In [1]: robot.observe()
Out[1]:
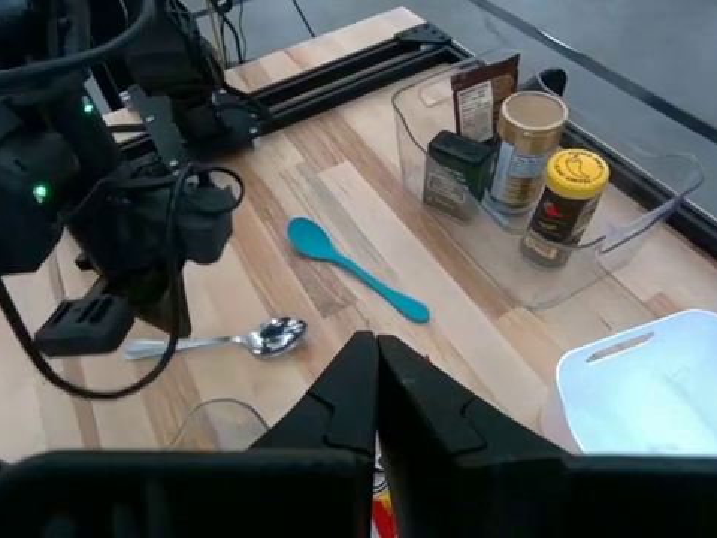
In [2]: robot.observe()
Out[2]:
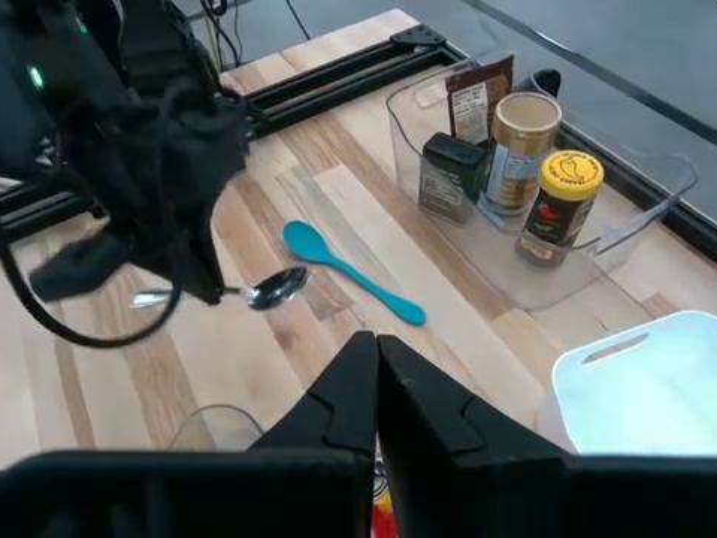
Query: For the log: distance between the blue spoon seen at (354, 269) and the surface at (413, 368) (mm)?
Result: 411 mm.
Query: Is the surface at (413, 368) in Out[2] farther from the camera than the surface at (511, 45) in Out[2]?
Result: No.
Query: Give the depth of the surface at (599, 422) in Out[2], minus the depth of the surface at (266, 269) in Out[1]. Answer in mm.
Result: -111 mm.
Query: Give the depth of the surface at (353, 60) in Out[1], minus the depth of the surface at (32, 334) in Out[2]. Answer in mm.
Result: 235 mm.
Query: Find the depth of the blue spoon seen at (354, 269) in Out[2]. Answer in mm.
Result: 495 mm.
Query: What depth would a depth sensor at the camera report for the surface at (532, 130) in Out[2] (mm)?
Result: 441 mm.
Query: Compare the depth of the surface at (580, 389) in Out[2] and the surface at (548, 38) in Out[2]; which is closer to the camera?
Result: The surface at (580, 389) in Out[2].
